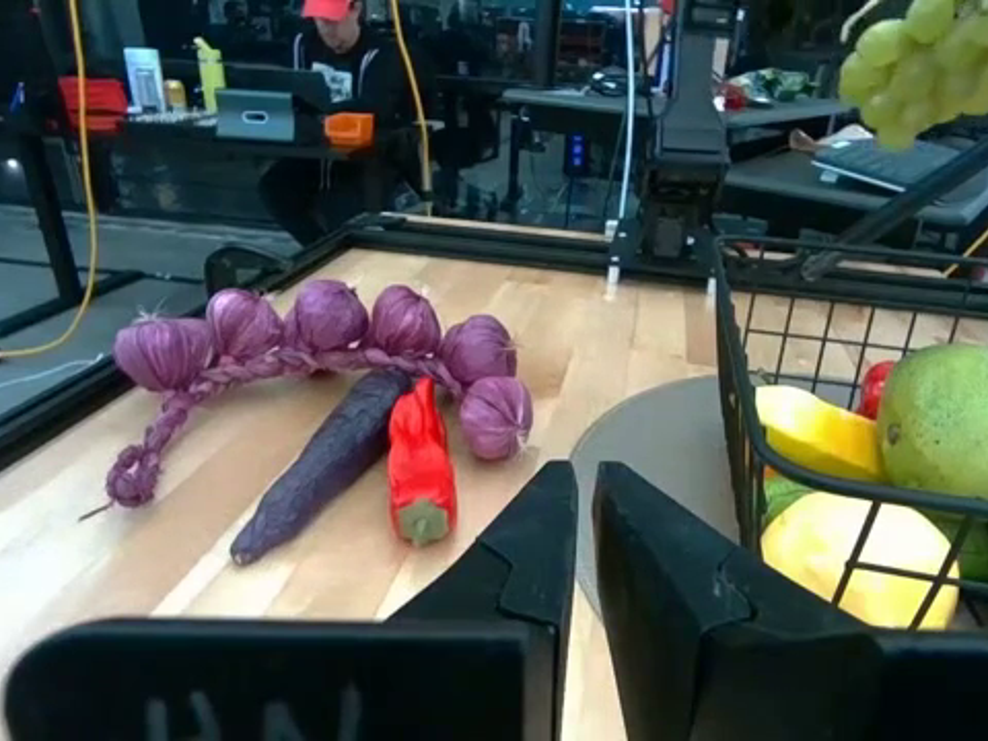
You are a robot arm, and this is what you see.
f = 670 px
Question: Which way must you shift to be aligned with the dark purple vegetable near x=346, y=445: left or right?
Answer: Left

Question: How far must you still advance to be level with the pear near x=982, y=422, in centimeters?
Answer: 16.3cm

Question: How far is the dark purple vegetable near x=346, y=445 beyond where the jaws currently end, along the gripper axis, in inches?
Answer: 10.3in

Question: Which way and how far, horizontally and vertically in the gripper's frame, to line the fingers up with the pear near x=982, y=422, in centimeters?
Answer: Right by 18.6cm, down by 6.2cm

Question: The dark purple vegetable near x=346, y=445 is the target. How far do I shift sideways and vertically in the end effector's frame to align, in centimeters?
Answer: Left by 11.7cm, down by 12.1cm

